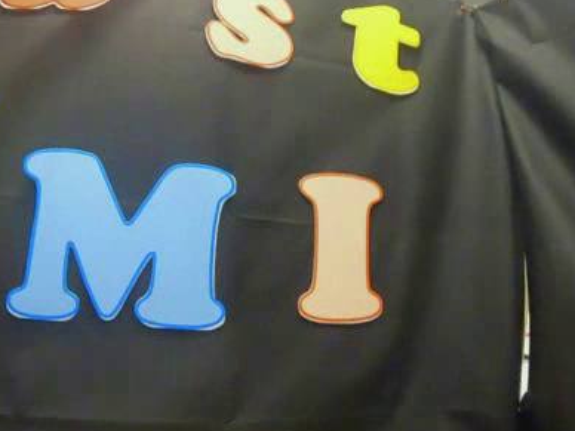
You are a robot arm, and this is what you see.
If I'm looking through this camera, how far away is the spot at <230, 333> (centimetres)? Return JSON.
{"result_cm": 70}

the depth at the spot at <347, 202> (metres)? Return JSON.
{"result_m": 0.82}

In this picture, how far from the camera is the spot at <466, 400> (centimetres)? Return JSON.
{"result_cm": 78}

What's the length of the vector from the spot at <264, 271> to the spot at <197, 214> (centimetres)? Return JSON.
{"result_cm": 15}

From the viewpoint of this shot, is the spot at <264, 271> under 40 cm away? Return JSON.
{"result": false}

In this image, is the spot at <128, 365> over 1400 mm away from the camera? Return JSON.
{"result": false}

